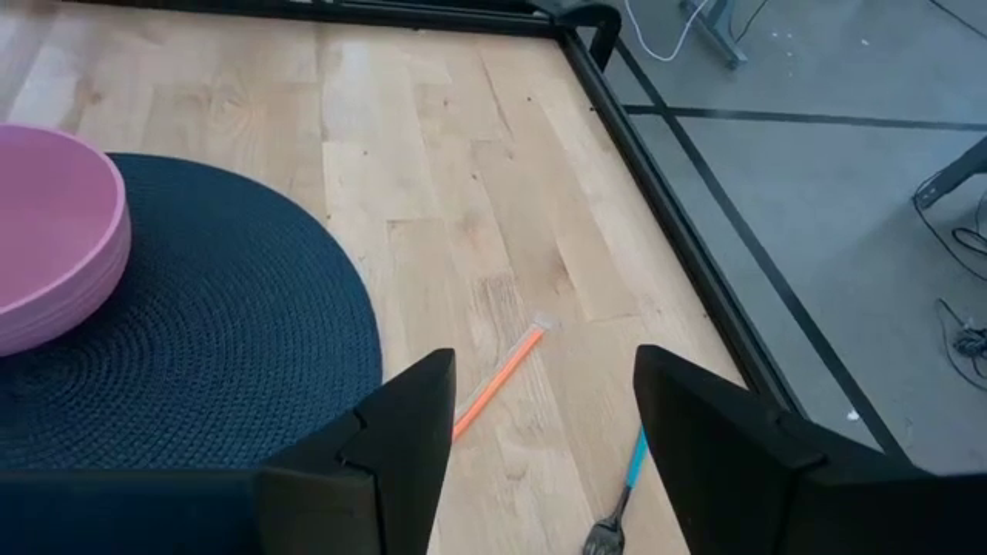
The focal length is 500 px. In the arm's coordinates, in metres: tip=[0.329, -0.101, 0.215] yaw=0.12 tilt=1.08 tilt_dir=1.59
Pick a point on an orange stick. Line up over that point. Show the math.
Orange stick: at (497, 383)
Spot straight below the gripper: below the image
Error right in the image: about 0.031 m
Error up in the image: about 0.113 m
Image right, in the arm's axes = (cos(yaw), sin(yaw)) = (cos(0.12), sin(0.12)) = (0.993, 0.120)
Image up, in the arm's axes = (-sin(yaw), cos(yaw)) = (-0.120, 0.993)
Move = error right * image right + error up * image up = 0.031 * (0.993, 0.120) + 0.113 * (-0.120, 0.993) = (0.017, 0.116) m
New position = tip + move = (0.329, -0.101) + (0.017, 0.116) = (0.346, 0.015) m
Distance to move = sqrt(0.017^2 + 0.116^2) = 0.117 m
Lined up to begin with (within 0.02 m)? 0.117 >= 0.02, so no
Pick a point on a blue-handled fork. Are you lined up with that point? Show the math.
Blue-handled fork: at (606, 532)
Spot straight below the gripper: below the image
Error right in the image: about 0.099 m
Error up in the image: about 0.021 m
Image right, in the arm's axes = (cos(yaw), sin(yaw)) = (cos(0.12), sin(0.12)) = (0.993, 0.120)
Image up, in the arm's axes = (-sin(yaw), cos(yaw)) = (-0.120, 0.993)
Move = error right * image right + error up * image up = 0.099 * (0.993, 0.120) + 0.021 * (-0.120, 0.993) = (0.096, 0.033) m
New position = tip + move = (0.329, -0.101) + (0.096, 0.033) = (0.425, -0.068) m
Distance to move = sqrt(0.096^2 + 0.033^2) = 0.102 m
Lined up (within 0.02 m)? 0.102 >= 0.02, so no
